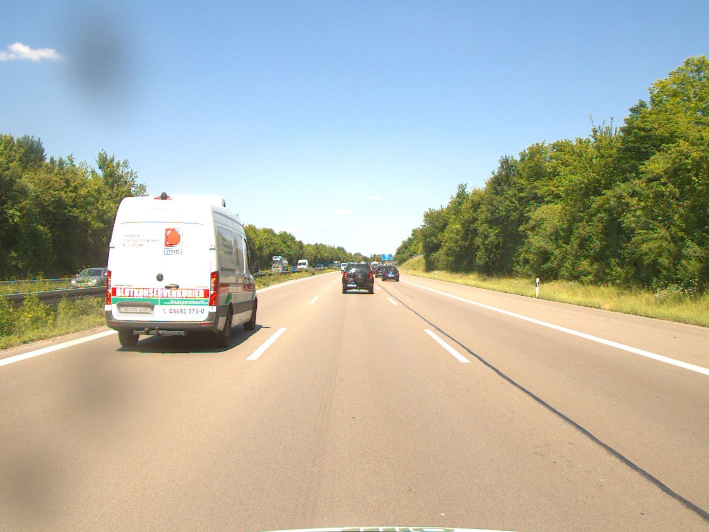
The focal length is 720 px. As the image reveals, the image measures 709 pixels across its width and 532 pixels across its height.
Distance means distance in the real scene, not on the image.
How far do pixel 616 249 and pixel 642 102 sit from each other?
24.3ft

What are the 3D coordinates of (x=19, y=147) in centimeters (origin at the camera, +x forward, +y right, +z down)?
(7720, -3606, -1209)

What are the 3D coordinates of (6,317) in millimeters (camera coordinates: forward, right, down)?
(14291, -6926, 978)

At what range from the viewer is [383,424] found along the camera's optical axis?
7.00 metres

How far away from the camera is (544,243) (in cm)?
4767

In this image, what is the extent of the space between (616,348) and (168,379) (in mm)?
8738

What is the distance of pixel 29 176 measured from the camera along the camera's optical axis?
232 feet

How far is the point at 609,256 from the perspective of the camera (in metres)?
38.8

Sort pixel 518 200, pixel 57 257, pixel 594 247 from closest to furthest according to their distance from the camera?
pixel 594 247
pixel 518 200
pixel 57 257

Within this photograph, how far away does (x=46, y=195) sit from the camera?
66582mm

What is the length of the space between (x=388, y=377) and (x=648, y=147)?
2970cm

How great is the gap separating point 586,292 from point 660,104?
933cm

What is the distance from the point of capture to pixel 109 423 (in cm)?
695

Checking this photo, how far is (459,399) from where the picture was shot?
8315 mm

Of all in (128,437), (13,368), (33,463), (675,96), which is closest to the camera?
(33,463)

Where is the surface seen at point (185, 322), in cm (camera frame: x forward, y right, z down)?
(1098, -258, 82)

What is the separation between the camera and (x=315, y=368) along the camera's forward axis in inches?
420

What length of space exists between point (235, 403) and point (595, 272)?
35.7 meters

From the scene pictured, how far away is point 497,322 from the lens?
20094 millimetres

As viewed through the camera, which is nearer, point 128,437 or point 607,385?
point 128,437

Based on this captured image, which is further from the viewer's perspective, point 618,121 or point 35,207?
point 35,207

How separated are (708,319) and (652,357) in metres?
9.76

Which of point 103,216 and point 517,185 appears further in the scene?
point 103,216
